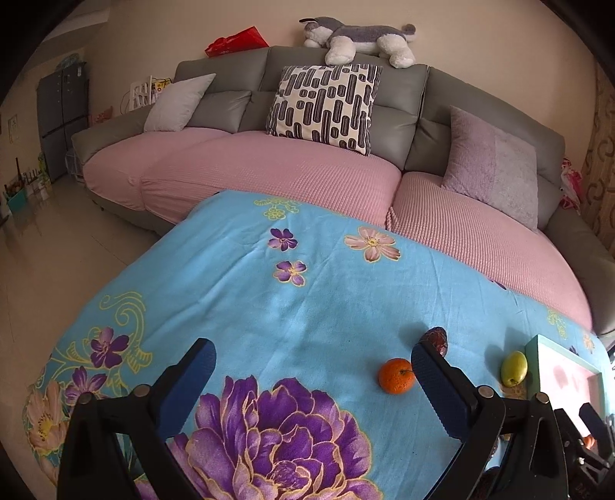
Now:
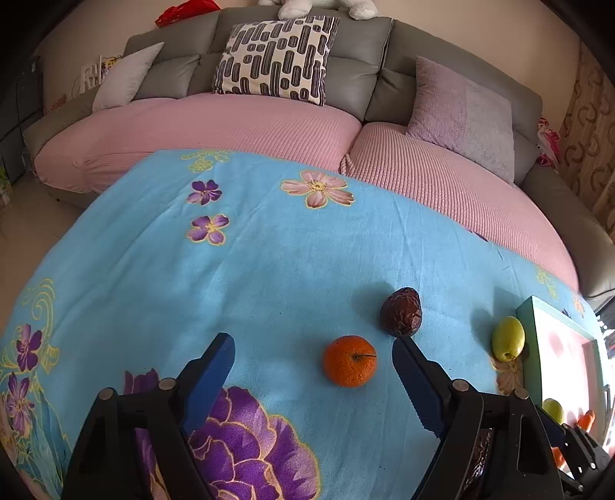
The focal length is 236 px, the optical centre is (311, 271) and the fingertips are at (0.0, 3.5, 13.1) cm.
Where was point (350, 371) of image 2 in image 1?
[398, 381]
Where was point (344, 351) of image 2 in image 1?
[395, 367]
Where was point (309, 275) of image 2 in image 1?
[369, 314]
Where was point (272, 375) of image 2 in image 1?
[343, 383]
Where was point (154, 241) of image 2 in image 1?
[244, 276]
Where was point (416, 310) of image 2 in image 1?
[443, 343]
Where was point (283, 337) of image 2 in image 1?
[351, 358]
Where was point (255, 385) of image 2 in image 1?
[331, 389]
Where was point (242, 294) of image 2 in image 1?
[321, 326]
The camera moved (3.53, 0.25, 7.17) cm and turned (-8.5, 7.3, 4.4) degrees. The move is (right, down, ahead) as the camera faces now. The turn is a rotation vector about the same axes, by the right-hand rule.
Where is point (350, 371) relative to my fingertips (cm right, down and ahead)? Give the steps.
In image 1: (398, 381)
Lens distortion: too large to triangulate
Depth by eye ≈ 13.7 cm
Right of the camera ≈ 2.4 cm
Down from the camera ≈ 6.2 cm
From the fingertips = (right, down, depth) - fingertips = (2.4, 6.2, 13.7) - (0.0, 3.5, 13.1) = (2.4, 2.7, 0.6) cm
Is that point where the fingertips would close? no
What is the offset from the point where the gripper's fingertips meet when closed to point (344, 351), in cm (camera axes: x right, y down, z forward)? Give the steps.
In image 1: (395, 367)
Lens distortion: too large to triangulate
Depth by eye ≈ 14.2 cm
Right of the camera ≈ 2.1 cm
Down from the camera ≈ 5.0 cm
From the fingertips = (right, down, depth) - fingertips = (2.1, 5.0, 14.2) - (0.0, 3.5, 13.1) = (2.1, 1.5, 1.1) cm
Is that point where the fingertips would close? maybe
